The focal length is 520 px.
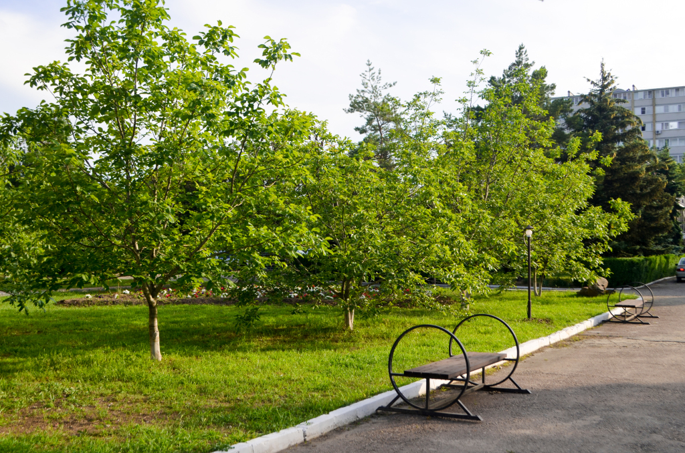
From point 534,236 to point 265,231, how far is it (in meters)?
11.4

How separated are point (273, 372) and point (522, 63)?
149 feet

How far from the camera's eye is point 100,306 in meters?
16.4

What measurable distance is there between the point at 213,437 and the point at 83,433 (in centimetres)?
139

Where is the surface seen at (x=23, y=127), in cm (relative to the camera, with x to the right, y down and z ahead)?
(-431, -134, 696)

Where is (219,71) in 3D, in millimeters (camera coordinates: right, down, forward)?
(-1788, -2253, 7469)

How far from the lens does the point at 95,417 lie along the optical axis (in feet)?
18.2

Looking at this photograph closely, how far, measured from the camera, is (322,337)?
10.8 m

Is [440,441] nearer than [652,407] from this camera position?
Yes

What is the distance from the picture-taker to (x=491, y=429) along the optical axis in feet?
16.8

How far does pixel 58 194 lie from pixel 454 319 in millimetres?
9507

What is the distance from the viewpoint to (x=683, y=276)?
102 ft

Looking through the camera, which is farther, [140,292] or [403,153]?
[140,292]

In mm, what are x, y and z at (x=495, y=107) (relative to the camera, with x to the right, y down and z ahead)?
(4723, -3689, 15930)

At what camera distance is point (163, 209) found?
6.84 meters

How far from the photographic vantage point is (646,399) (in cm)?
618

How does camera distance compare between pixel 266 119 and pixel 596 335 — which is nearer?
pixel 266 119

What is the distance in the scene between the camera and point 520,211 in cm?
1616

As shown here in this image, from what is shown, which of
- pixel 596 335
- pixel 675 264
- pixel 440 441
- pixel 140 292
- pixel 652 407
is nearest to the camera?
pixel 440 441

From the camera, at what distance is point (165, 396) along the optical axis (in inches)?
249

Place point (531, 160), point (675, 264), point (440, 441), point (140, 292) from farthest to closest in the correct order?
point (675, 264) → point (140, 292) → point (531, 160) → point (440, 441)

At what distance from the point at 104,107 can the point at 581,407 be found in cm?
721

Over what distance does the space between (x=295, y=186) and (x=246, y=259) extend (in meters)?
2.25
